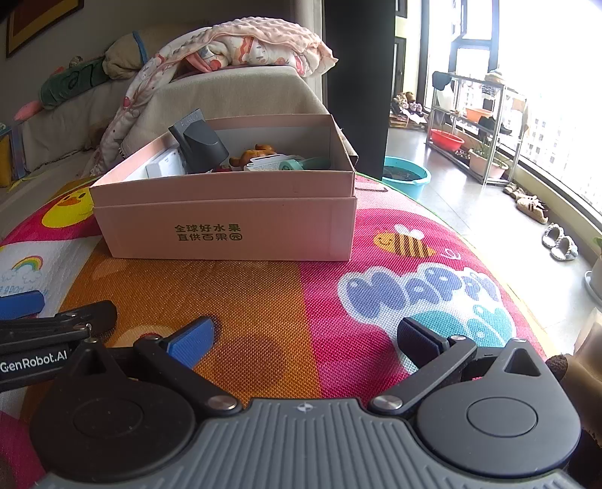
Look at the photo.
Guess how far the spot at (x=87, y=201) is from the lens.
29.8 cm
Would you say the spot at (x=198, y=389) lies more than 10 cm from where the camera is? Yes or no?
no
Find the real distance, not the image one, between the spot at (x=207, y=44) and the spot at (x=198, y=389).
50.2 cm
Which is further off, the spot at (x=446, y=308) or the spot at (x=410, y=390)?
the spot at (x=446, y=308)
